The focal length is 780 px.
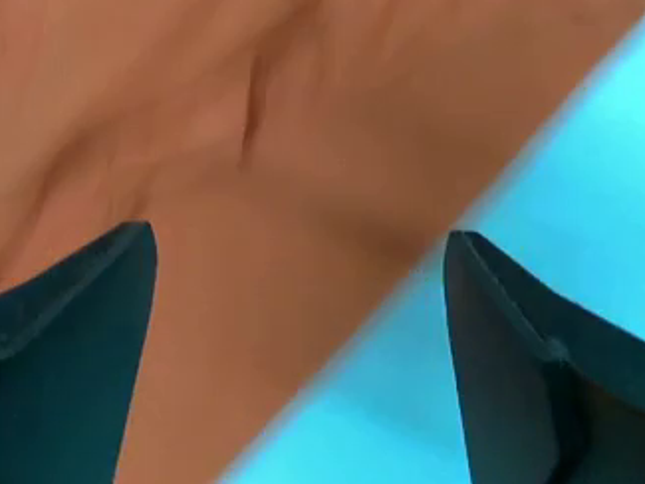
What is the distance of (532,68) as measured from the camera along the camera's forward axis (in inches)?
10.18

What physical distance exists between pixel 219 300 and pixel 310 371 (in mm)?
46

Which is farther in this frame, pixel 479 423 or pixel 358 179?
pixel 358 179

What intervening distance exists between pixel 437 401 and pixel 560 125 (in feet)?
0.378

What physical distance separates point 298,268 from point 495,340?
0.196 metres

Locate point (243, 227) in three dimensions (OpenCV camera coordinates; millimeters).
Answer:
(-30, -6, 300)

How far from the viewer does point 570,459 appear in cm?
7.6

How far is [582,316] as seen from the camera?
0.328 feet

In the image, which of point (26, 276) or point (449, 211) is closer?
point (449, 211)

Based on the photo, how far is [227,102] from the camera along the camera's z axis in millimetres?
287

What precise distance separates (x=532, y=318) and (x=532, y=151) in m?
0.179

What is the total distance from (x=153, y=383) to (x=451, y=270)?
217mm

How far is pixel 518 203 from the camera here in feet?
0.899

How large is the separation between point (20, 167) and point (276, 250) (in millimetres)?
112

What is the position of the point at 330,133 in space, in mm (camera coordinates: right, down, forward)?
(3, -40, 281)

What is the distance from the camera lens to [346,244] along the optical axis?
0.961ft

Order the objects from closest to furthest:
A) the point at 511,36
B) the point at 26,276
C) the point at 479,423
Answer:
the point at 479,423 → the point at 511,36 → the point at 26,276

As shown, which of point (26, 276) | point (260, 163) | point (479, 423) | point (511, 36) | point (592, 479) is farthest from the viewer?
point (26, 276)

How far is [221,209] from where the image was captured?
0.300 m

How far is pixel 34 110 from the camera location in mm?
306

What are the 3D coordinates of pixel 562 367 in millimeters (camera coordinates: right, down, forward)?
(25, 13, 84)

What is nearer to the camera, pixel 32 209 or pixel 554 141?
pixel 554 141

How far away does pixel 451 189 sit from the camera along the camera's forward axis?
0.911ft
